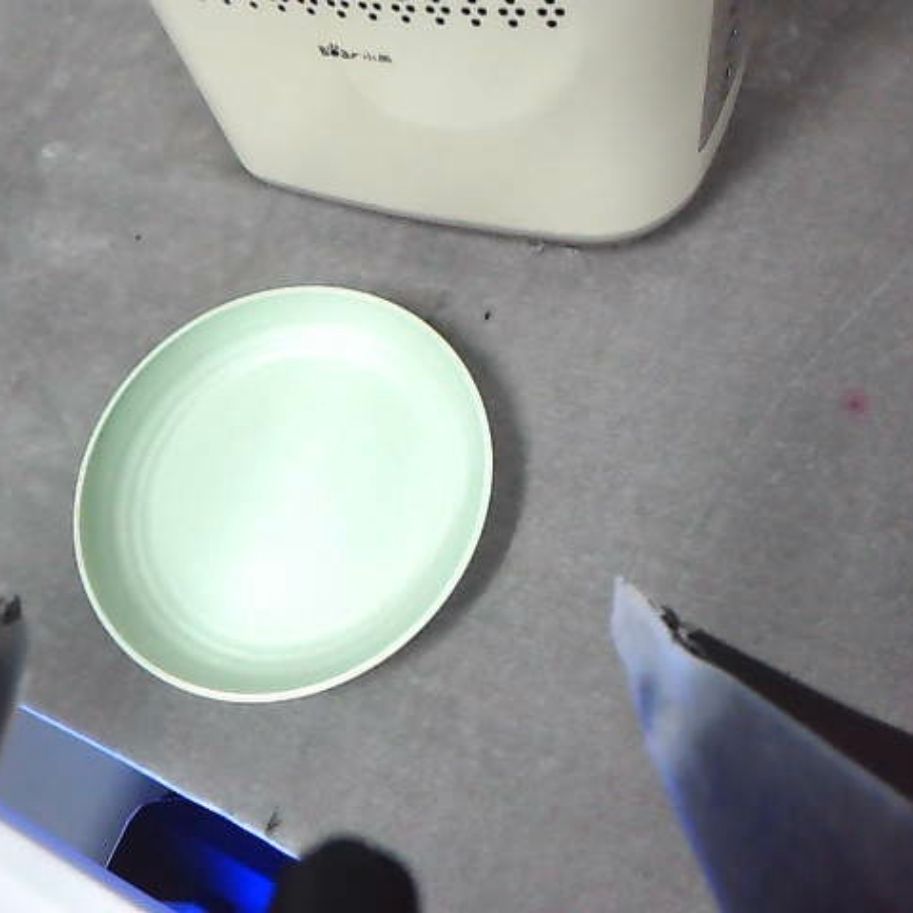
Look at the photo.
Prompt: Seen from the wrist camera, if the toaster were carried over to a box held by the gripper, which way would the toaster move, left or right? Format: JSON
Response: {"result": "left"}

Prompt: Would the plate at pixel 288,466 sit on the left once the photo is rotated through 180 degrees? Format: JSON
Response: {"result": "no"}

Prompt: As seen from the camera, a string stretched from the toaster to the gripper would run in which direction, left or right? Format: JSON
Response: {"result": "left"}

